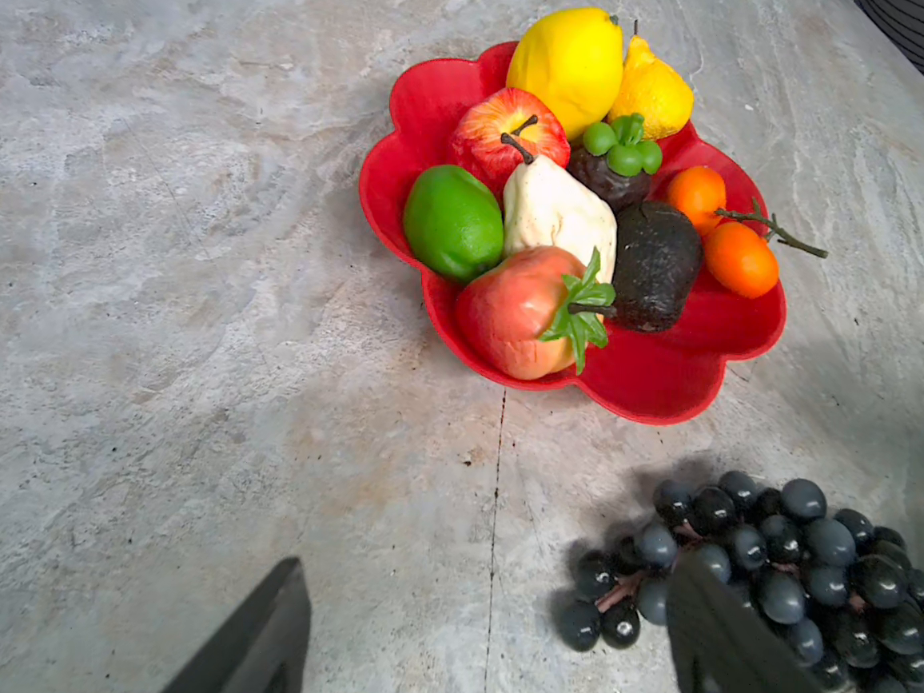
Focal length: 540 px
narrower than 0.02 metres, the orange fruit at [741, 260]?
nope
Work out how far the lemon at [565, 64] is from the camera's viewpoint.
0.322 metres
